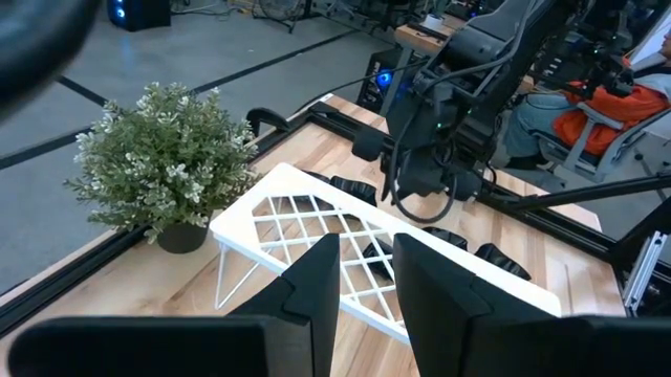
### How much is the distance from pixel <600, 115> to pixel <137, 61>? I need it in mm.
3101 millimeters

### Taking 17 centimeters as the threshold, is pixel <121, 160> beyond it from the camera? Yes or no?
Yes

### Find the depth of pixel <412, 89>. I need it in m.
0.389 meters

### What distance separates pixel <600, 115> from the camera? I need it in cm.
173.6 centimeters

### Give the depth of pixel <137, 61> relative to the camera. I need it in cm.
261.0 centimeters

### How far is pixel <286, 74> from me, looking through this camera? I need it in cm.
308.9 centimeters

